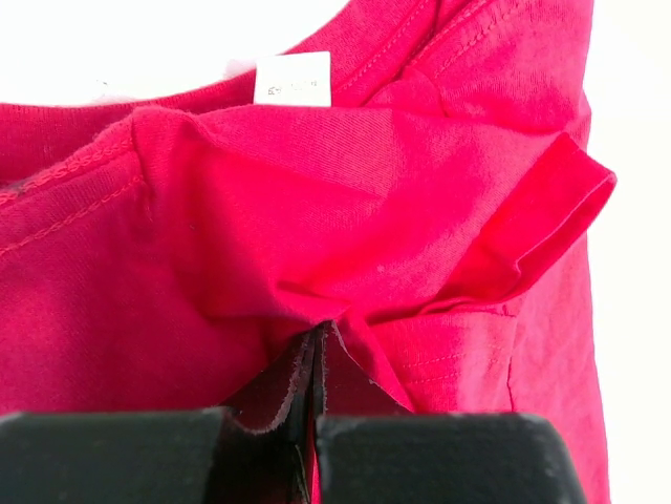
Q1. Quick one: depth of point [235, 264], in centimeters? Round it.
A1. About 11 centimeters.

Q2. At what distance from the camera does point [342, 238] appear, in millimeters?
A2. 127 millimeters or so.

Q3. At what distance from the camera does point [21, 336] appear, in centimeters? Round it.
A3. The camera is 10 centimeters from point [21, 336].

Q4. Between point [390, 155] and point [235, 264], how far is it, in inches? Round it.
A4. Roughly 2 inches in a straight line.

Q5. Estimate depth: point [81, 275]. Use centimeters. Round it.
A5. 10 centimeters.

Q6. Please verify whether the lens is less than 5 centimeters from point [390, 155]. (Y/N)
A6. N

